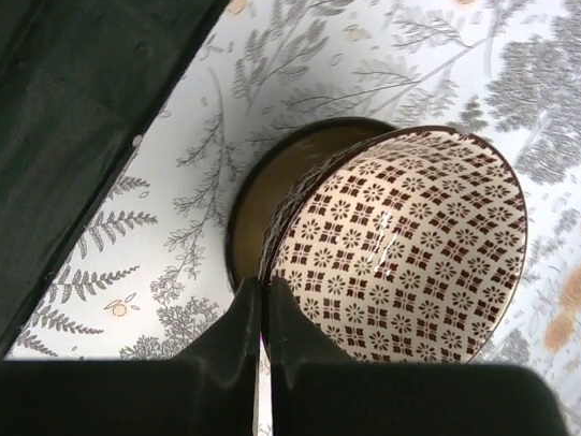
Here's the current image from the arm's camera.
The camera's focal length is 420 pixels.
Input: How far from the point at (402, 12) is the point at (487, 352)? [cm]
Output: 25.2 cm
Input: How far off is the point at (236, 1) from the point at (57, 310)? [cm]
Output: 18.8 cm
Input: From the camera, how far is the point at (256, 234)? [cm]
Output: 23.2 cm
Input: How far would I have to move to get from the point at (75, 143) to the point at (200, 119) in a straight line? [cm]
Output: 6.3 cm
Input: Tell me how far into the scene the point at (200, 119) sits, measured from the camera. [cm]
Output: 22.0 cm
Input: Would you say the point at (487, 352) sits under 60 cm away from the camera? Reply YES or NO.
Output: YES
